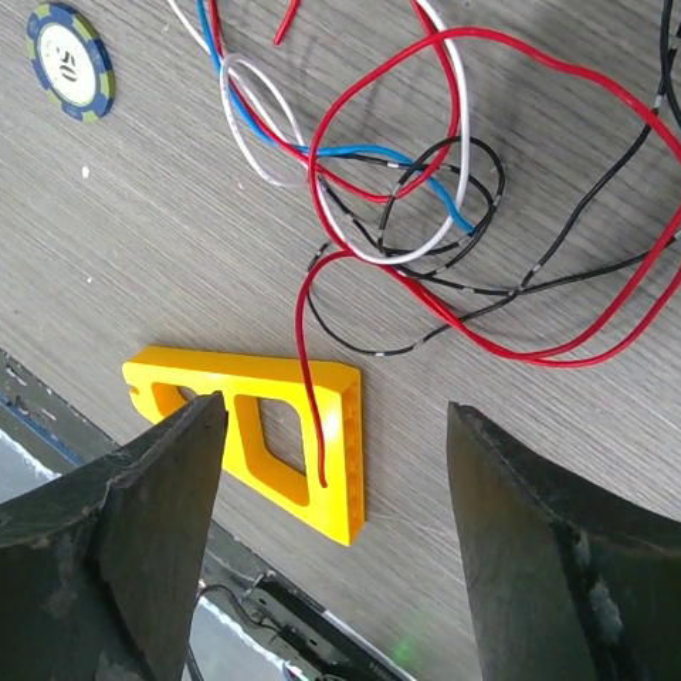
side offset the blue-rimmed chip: 95mm left
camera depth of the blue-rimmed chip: 218mm
